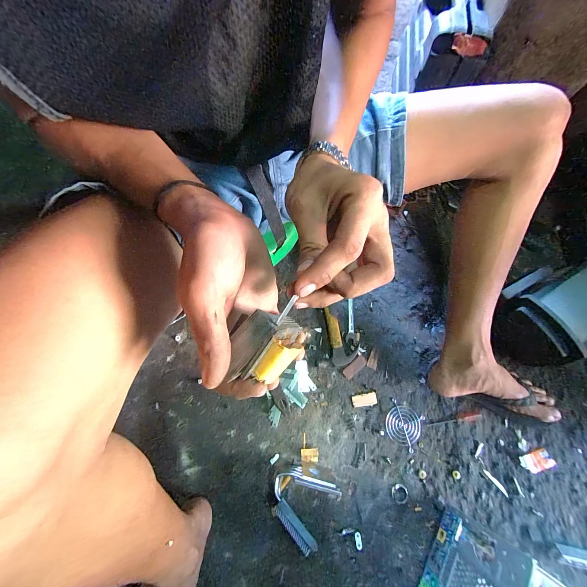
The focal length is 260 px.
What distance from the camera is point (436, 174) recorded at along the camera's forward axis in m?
0.49

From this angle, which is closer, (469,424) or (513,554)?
(513,554)

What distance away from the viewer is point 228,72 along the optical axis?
20.6cm

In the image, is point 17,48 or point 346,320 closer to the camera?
point 17,48

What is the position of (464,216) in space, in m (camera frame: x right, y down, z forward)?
(0.316, -0.143, 0.475)

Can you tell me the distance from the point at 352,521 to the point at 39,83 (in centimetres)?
69.3

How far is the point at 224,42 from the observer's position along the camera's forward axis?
189 millimetres

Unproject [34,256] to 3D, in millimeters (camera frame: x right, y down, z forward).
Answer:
(-160, -23, 159)

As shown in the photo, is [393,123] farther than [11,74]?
Yes

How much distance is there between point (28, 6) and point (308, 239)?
198 mm

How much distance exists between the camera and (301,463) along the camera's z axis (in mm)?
501

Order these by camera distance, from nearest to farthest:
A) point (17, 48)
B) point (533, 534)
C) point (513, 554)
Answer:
point (17, 48) → point (513, 554) → point (533, 534)

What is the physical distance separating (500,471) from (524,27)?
86.0 centimetres

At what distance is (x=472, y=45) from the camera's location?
494 millimetres

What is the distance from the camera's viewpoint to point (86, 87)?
0.581ft

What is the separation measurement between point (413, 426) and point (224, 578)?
43.1 centimetres

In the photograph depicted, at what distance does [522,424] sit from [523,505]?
148 millimetres

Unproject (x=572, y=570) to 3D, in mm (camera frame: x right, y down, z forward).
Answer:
(501, 497, 462)

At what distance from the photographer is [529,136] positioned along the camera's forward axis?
0.38m

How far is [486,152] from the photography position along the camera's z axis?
423 millimetres

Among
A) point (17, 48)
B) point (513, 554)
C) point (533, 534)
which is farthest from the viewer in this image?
point (533, 534)

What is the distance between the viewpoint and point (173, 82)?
0.20 metres

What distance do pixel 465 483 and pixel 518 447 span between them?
0.14 m
